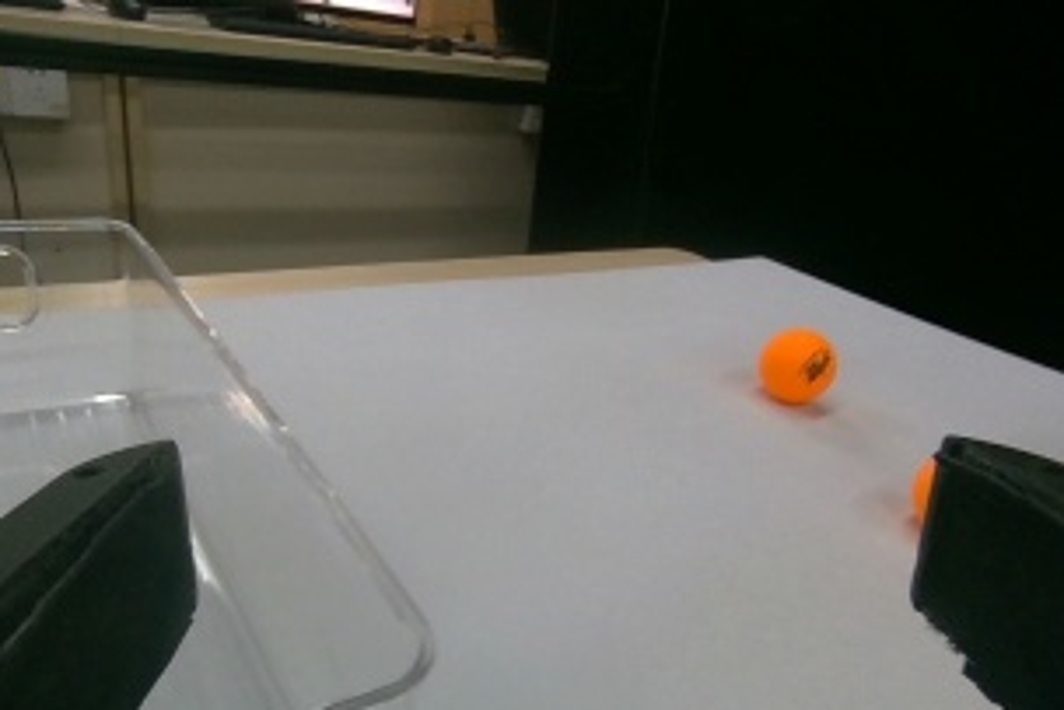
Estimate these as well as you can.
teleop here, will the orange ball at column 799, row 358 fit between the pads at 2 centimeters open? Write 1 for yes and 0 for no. 0
